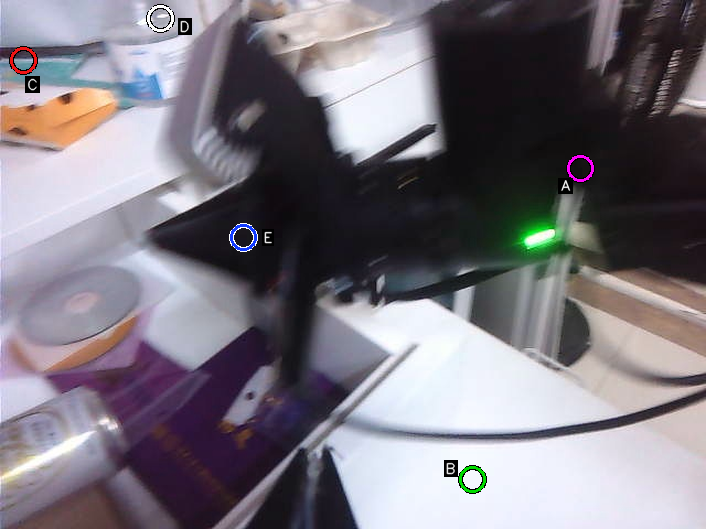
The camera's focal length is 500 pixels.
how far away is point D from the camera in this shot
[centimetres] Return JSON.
{"answer_cm": 48.6}
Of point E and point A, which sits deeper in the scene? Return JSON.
{"answer": "point E"}
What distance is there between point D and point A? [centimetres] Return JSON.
{"answer_cm": 45.7}
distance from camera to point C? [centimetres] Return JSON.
{"answer_cm": 60.0}
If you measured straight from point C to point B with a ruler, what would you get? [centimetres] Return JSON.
{"answer_cm": 71.5}
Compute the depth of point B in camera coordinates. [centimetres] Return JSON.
{"answer_cm": 54.8}
